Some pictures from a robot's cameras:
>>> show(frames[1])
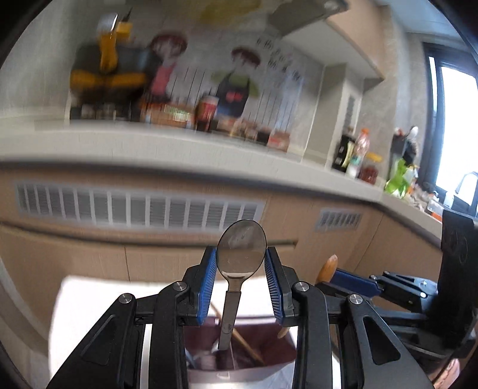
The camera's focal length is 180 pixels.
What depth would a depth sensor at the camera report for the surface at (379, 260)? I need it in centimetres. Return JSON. {"estimate_cm": 57.4}
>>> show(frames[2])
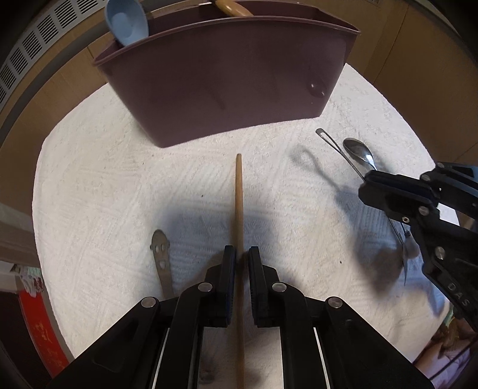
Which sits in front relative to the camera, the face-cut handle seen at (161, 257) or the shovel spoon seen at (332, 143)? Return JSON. {"estimate": "face-cut handle"}
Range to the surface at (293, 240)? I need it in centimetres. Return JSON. {"estimate_cm": 12.8}
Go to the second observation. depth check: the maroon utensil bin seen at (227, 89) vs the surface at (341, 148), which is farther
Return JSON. {"estimate": "surface at (341, 148)"}
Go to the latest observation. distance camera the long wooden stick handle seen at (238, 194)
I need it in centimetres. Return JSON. {"estimate_cm": 13.9}
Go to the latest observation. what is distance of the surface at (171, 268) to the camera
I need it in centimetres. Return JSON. {"estimate_cm": 12.3}
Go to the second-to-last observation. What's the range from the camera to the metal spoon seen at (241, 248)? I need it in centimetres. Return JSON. {"estimate_cm": 11.7}
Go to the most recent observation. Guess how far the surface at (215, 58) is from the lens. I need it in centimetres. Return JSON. {"estimate_cm": 8.4}
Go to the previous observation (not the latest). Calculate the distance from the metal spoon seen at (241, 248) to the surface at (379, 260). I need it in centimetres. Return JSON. {"estimate_cm": 77.0}
